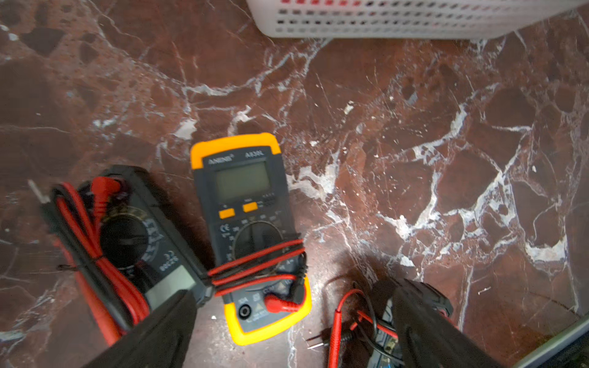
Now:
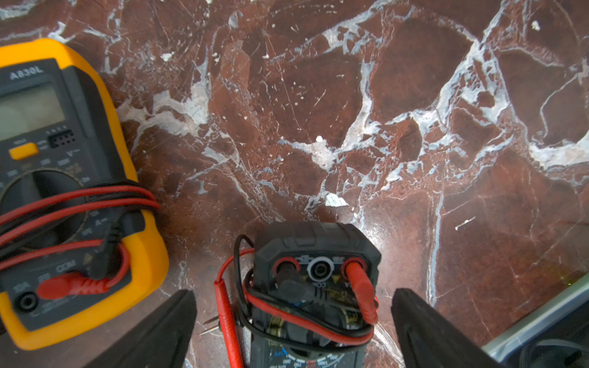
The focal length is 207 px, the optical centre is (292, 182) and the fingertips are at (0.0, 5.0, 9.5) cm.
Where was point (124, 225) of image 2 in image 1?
[303, 266]
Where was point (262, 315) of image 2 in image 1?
[384, 340]
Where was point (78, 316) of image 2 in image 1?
[272, 326]
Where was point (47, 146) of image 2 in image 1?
[262, 205]
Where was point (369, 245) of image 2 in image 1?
[449, 303]
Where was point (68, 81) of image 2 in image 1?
[276, 163]
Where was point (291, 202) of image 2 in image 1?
[379, 258]
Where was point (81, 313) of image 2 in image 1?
[273, 323]
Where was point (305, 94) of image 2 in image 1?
[397, 185]
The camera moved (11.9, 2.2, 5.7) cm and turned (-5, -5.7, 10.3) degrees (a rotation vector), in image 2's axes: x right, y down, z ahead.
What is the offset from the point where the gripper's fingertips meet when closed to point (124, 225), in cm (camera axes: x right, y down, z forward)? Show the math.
Match in image 1: (303, 266)
Lens distortion: small
Without the rotation = (303, 266) rotated by (5, 5.7, -10.3) degrees = (336, 242)
Disparity in x = 336 − 124 = 212 px
Pixels from centre = 336 − 292 = 44 px
Depth = (focal length × move right − pixels from centre × move ahead) / disparity = (207 × 11.9 − 44 × 5.7) / 212 = (2463.3 − 250.8) / 212 = 2212.5 / 212 = 10.4 cm
Right of the camera ≈ -8.5 cm
Down from the camera ≈ 2.0 cm
Offset = (right, down, depth) − fingertips = (-8.5, 2.0, 10.4) − (0.0, 5.0, 9.5) = (-8.5, -3.0, 0.9) cm
Would closing now pinch that exact spot? no
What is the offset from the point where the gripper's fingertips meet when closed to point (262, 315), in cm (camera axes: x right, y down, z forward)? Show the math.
Match in image 1: (384, 340)
Lens distortion: small
Without the rotation = (384, 340) rotated by (5, 5.7, -10.3) degrees = (429, 301)
Disparity in x = 429 − 262 = 167 px
Pixels from centre = 429 − 292 = 137 px
Depth = (focal length × move right − pixels from centre × move ahead) / disparity = (207 × 11.9 − 137 × 5.7) / 167 = (2463.3 − 780.9) / 167 = 1682.4 / 167 = 10.1 cm
Right of the camera ≈ -1.5 cm
Down from the camera ≈ 6.1 cm
Offset = (right, down, depth) − fingertips = (-1.5, 6.1, 10.1) − (0.0, 5.0, 9.5) = (-1.5, 1.1, 0.6) cm
Would closing now pinch that exact spot? maybe
